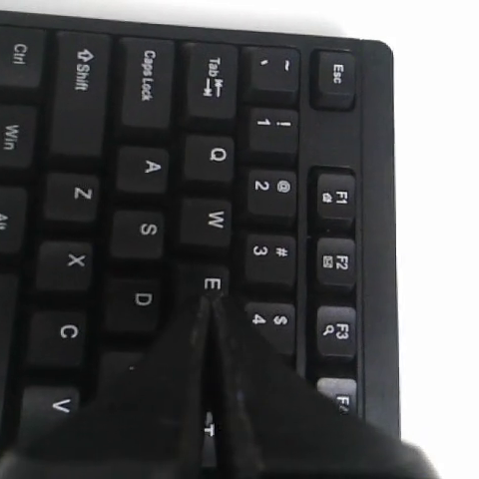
[request] In the gripper frame, what is the left/right and up/down move toward the keyboard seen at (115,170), in meters? Number only. Count right and down as positive.
[reply] [-0.026, -0.038]
[request] How far does the TCP still need to travel forward to reach the level of the keyboard, in meters? Number only.
[reply] 0.036
